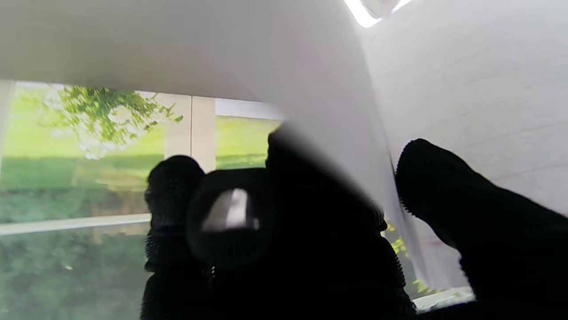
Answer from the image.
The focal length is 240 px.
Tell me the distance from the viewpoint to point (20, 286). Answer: As far as I can tell, point (20, 286) is 36 centimetres from the camera.
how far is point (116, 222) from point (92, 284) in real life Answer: The distance of point (92, 284) from point (116, 222) is about 10 centimetres.
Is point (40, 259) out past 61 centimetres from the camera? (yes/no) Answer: No
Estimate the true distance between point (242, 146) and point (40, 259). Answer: In the real scene, point (242, 146) and point (40, 259) are separated by 36 centimetres, point to point.
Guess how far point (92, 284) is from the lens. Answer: Point (92, 284) is at a depth of 38 centimetres.
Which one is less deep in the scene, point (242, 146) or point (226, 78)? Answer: Between point (226, 78) and point (242, 146), the nearer to the camera turns out to be point (226, 78).
